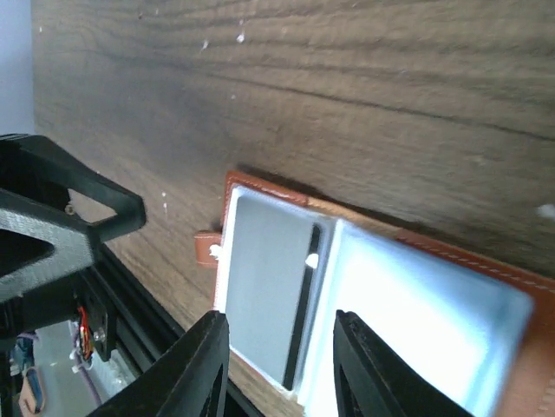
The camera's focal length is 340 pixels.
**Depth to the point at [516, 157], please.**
100 millimeters

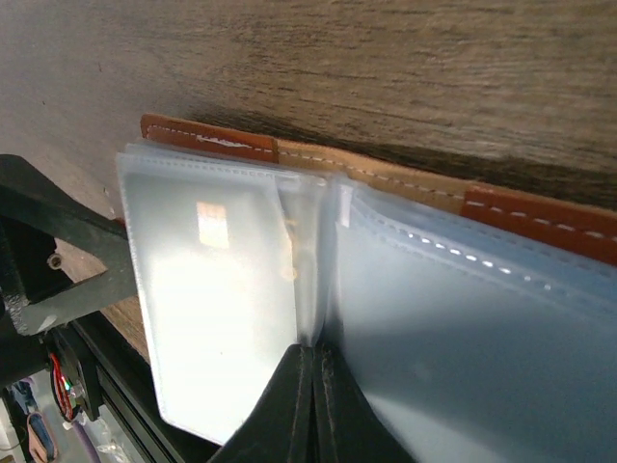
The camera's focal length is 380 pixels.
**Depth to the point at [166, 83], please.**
118 millimeters

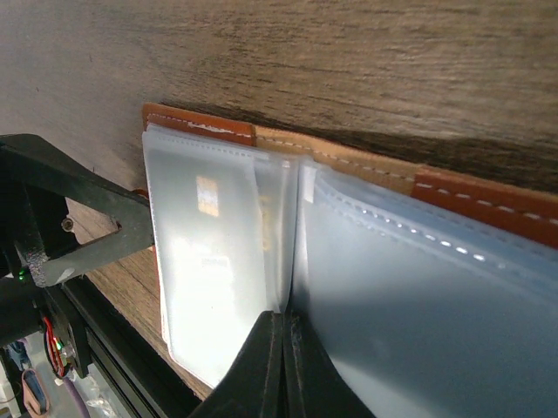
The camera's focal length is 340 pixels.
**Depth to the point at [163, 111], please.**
111 millimeters

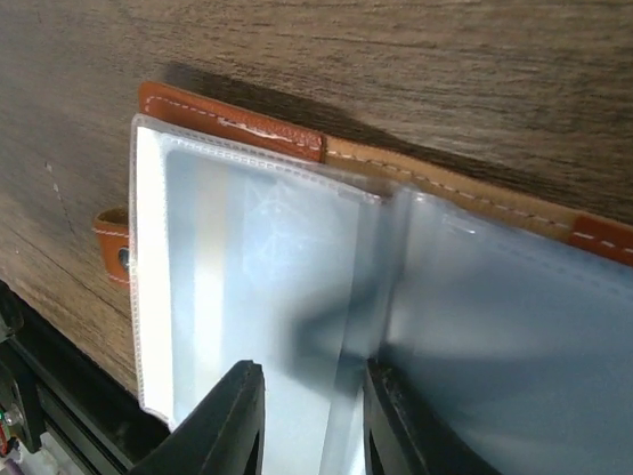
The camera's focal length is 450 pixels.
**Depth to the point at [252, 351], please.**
109 millimeters

